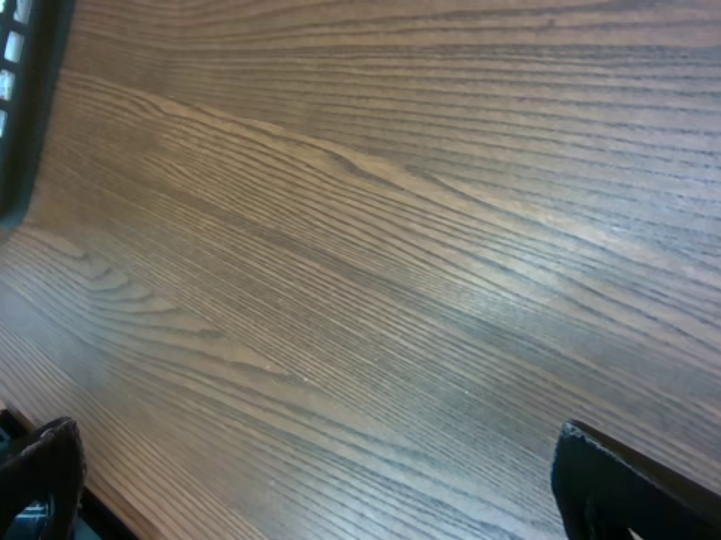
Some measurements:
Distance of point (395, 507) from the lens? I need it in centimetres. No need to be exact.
~31 cm
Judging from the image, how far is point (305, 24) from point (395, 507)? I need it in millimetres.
~343 mm
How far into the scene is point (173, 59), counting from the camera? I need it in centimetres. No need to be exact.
~41 cm
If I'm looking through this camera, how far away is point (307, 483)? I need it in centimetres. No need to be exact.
~34 cm
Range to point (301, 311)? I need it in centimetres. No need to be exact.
~35 cm
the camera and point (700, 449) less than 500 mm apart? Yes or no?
yes
